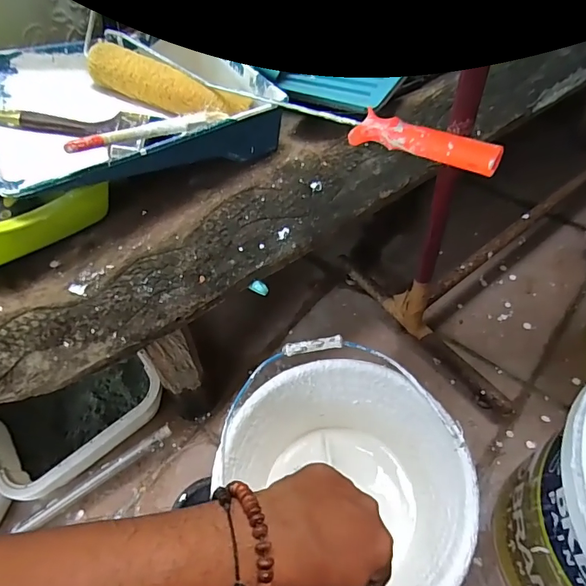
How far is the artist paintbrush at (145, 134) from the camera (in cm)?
49.8
